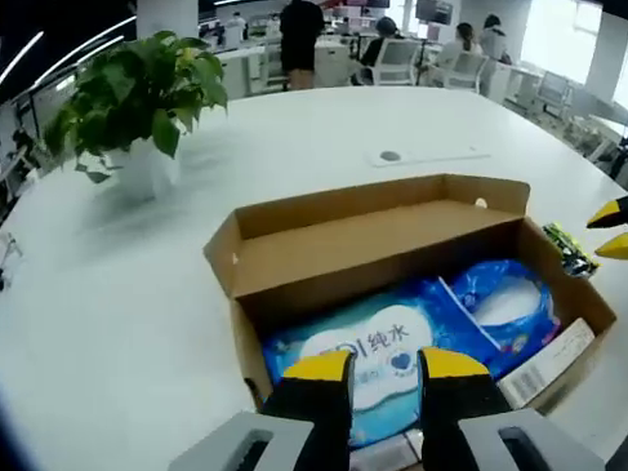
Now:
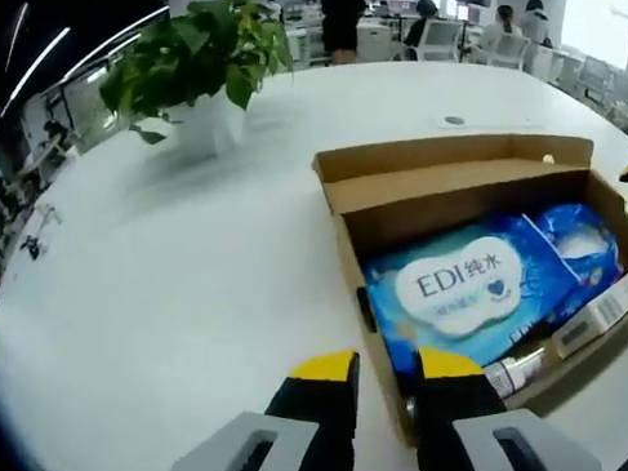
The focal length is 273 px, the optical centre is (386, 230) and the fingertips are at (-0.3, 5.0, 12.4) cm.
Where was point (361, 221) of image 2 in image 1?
[264, 296]
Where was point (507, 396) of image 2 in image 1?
[408, 466]
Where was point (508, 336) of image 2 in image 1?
[412, 409]
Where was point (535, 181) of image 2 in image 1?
[456, 240]
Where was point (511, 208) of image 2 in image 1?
[427, 270]
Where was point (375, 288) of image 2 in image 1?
[281, 358]
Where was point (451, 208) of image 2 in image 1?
[361, 276]
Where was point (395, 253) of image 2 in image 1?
[298, 326]
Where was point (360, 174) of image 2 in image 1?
[276, 230]
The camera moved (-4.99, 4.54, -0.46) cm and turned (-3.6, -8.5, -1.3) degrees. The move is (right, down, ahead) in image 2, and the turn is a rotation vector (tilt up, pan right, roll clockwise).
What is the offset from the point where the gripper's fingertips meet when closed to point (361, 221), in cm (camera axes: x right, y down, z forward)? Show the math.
Same point in image 1: (264, 296)
Lens distortion: too large to triangulate
Estimated depth ≈ 19.8 cm
Right of the camera = (x - centre x) × depth / focal length = (361 - 386) × 19.8 / 273 = -1.8 cm
Down from the camera = (y - centre y) × depth / focal length = (221 - 230) × 19.8 / 273 = -0.7 cm
Offset = (right, down, depth) - fingertips = (-1.8, -0.7, 19.8) - (-0.3, 5.0, 12.4) = (-1.5, -5.7, 7.4) cm
Between the fingers? no
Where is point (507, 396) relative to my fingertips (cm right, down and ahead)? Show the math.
Same point in image 1: (408, 466)
Lens distortion: too large to triangulate
Estimated depth ≈ 15.3 cm
Right of the camera ≈ 8.6 cm
Down from the camera ≈ 11.8 cm
Offset = (right, down, depth) - fingertips = (8.6, 11.8, 15.3) - (-0.3, 5.0, 12.4) = (8.9, 6.8, 2.9) cm
Between the fingers? no
